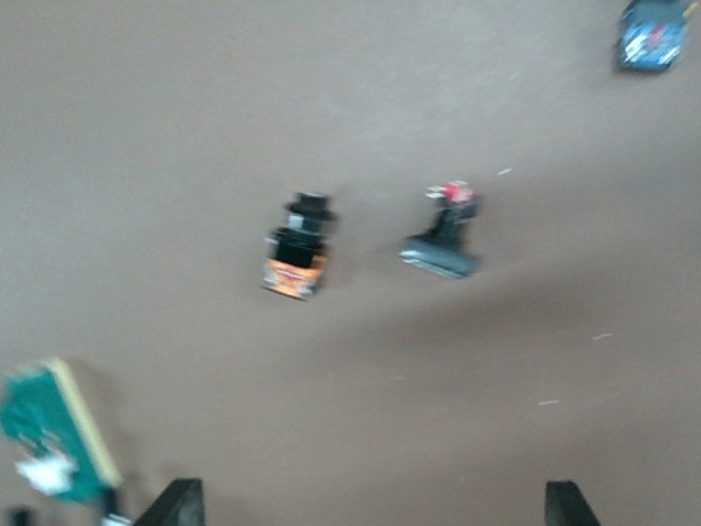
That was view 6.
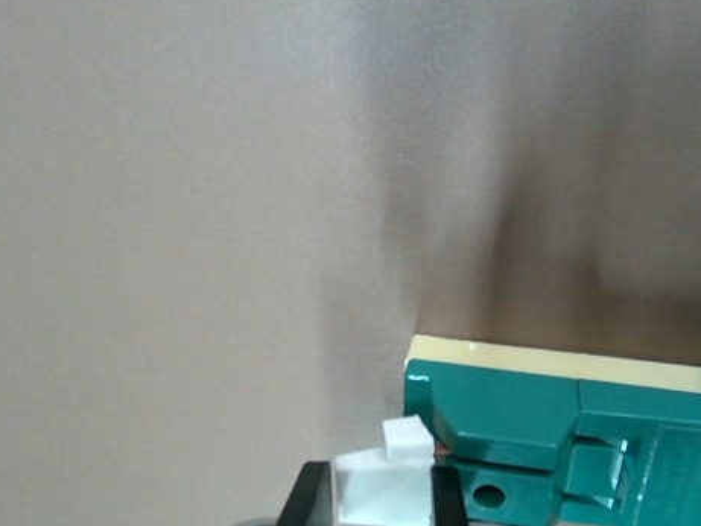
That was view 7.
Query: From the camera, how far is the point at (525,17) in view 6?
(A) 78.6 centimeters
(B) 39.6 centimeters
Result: (B) 39.6 centimeters
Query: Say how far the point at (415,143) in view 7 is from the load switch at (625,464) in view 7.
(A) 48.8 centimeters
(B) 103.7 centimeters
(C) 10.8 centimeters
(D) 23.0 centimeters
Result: (C) 10.8 centimeters
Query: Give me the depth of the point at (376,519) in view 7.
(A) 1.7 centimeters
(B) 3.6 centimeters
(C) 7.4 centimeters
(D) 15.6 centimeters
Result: (D) 15.6 centimeters
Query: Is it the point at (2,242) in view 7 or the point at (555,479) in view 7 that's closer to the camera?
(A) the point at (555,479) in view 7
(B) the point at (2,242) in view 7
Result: (A) the point at (555,479) in view 7
